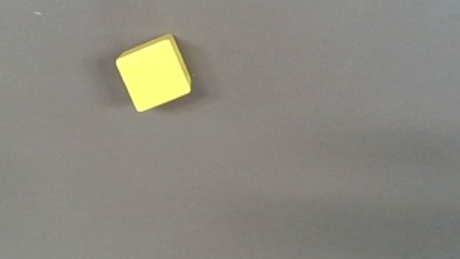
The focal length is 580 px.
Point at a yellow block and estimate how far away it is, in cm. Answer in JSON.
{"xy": [155, 75], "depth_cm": 48.3}
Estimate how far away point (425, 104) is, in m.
0.524
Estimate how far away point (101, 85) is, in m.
0.537
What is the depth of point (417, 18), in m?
0.509
